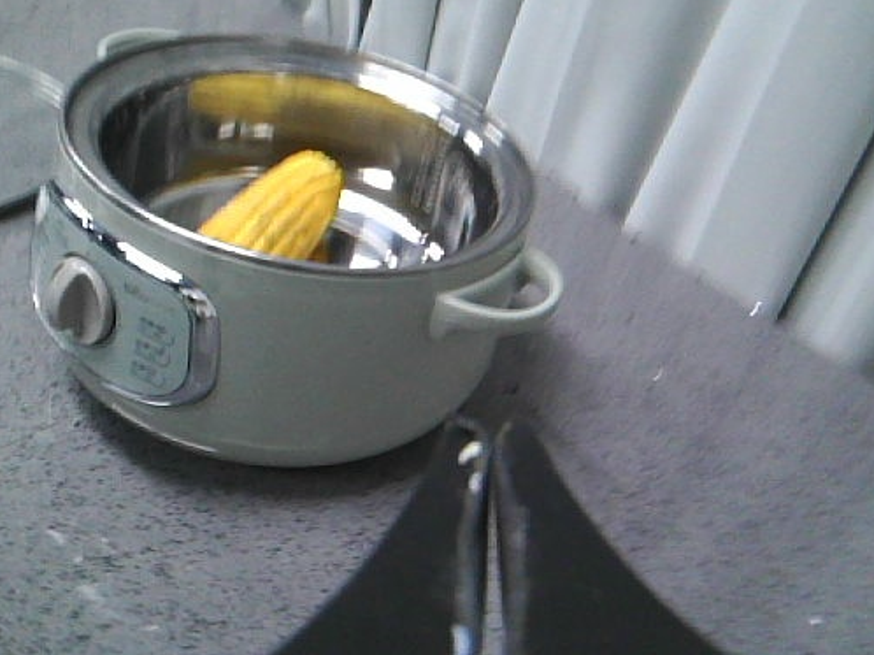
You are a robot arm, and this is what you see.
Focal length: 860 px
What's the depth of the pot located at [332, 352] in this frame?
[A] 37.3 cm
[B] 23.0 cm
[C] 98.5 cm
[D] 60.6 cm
A

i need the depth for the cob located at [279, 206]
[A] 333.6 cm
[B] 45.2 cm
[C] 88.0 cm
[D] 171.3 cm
B

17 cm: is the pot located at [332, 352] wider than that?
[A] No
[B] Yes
B

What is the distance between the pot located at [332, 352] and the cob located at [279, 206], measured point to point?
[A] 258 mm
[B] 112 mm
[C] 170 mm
B

